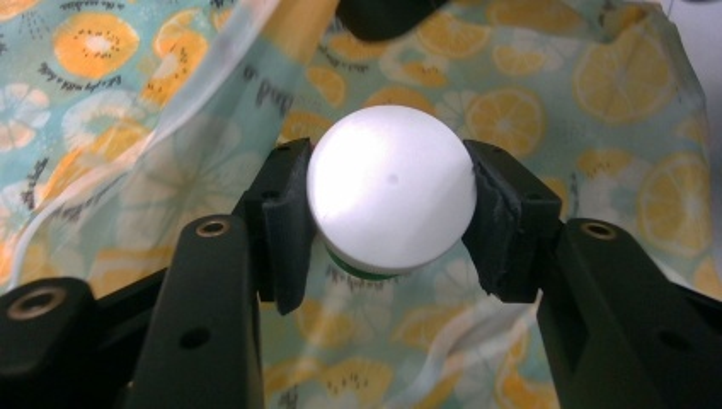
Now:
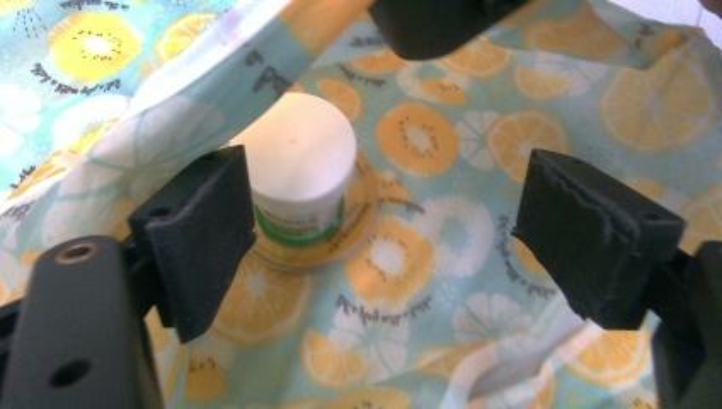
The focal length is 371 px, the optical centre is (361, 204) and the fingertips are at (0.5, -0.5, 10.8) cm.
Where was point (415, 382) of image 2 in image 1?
[398, 354]
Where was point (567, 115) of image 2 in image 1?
[543, 90]
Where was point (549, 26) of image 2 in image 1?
[505, 2]
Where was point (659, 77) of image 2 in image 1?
[625, 50]
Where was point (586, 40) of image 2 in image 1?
[543, 16]
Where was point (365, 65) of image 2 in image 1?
[348, 52]
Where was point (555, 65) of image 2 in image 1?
[531, 42]
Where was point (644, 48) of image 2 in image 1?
[606, 23]
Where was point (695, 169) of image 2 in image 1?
[657, 138]
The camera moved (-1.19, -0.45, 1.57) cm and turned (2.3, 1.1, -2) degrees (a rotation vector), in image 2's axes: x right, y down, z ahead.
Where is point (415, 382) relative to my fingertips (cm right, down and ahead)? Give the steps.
Match in image 1: (398, 354)
Lens distortion: small
With the camera's turn undone = (398, 354) rotated by (-2.3, -1.1, 2) degrees = (386, 372)
Disparity in x = 386 - 415 = -29 px
Pixels from centre = 386 - 361 = 25 px
Depth = (focal length · move right - pixels from centre · move ahead) / disparity = (371 · (-1.19) - 25 · 1.57) / (-29) = (-441.49 - 39.25) / (-29) = -480.74 / (-29) = 16.6 cm
Right of the camera = (x - centre x) · depth / focal length = (415 - 361) · 16.6 / 371 = 2.4 cm
Down from the camera = (y - centre y) · depth / focal length = (382 - 204) · 16.6 / 371 = 8.0 cm
From the fingertips = (right, down, depth) - fingertips = (2.4, 8.0, 16.6) - (0.5, -0.5, 10.8) = (1.9, 8.5, 5.8) cm
Would closing now pinch that exact spot? no
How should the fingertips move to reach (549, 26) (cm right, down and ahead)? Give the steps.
Match in image 1: (505, 2)
Lens distortion: small
With the camera's turn undone = (505, 2) rotated by (-2.3, -1.1, 2) degrees = (501, 27)
Disparity in x = 501 - 549 = -48 px
Pixels from centre = 501 - 361 = 140 px
Depth = (focal length · move right - pixels from centre · move ahead) / disparity = (371 · (-1.19) - 140 · 1.57) / (-48) = (-441.49 - 219.8) / (-48) = -661.29 / (-48) = 13.8 cm
Right of the camera = (x - centre x) · depth / focal length = (549 - 361) · 13.8 / 371 = 7.0 cm
Down from the camera = (y - centre y) · depth / focal length = (26 - 204) · 13.8 / 371 = -6.6 cm
From the fingertips = (right, down, depth) - fingertips = (7.0, -6.6, 13.8) - (0.5, -0.5, 10.8) = (6.5, -6.1, 3.0) cm
Would closing now pinch that exact spot? no
